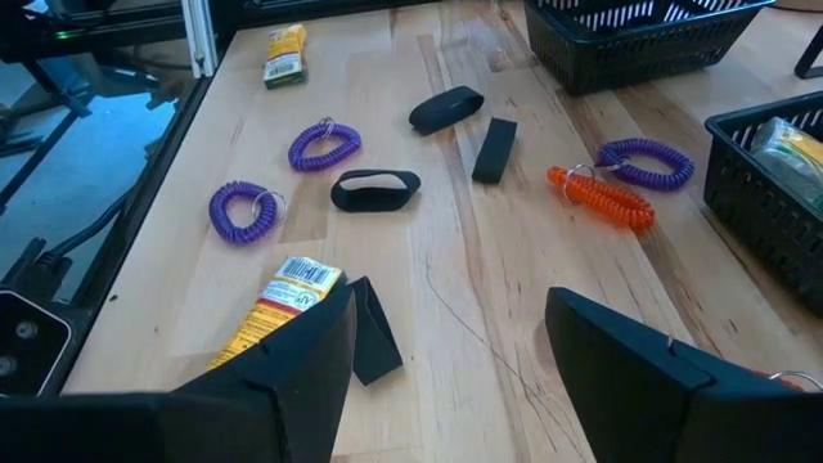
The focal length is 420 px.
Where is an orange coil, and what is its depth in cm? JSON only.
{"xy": [619, 205], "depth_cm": 24.4}
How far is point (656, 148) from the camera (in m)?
0.277
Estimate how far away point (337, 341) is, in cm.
8.5
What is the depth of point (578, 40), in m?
0.287
